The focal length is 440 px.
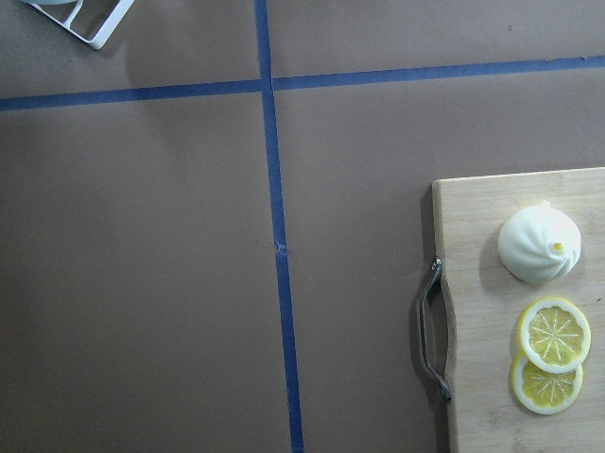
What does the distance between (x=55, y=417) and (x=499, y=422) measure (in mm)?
355

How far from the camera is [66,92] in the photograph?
0.350 meters

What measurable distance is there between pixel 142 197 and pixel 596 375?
0.391 meters

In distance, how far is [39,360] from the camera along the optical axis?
351 millimetres

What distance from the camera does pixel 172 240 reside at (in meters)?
0.354

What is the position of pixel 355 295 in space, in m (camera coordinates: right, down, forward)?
(0.043, 0.055, 0.360)

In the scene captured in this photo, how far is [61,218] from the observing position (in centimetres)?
35.1

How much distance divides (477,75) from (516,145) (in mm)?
67

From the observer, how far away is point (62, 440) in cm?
35.2

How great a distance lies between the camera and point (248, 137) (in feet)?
1.168

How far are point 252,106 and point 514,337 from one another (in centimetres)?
27.9

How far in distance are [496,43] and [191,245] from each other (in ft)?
0.986

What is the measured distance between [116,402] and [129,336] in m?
0.054

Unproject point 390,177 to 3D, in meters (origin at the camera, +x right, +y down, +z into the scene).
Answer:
(0.072, -0.042, 0.360)

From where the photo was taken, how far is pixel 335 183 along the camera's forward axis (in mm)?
359

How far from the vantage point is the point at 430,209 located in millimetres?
361

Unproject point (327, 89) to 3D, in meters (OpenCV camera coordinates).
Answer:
(0.020, -0.114, 0.358)

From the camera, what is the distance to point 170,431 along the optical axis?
1.167 ft
